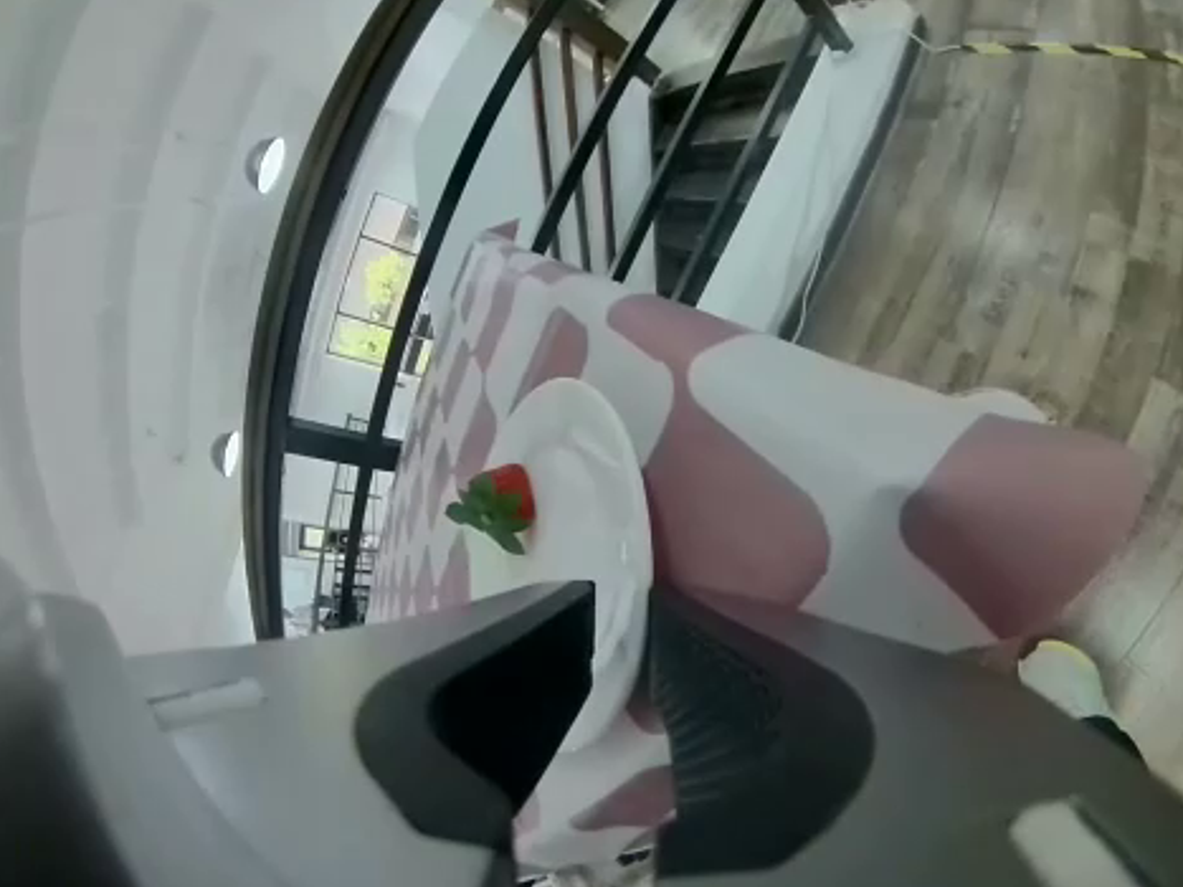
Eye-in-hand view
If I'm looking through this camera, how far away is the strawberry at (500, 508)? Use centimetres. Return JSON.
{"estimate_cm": 16.0}

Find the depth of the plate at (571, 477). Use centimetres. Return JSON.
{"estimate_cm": 15.2}

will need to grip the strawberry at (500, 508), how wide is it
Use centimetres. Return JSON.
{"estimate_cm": 3.4}

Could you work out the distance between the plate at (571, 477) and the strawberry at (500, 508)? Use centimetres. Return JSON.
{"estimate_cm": 3.7}

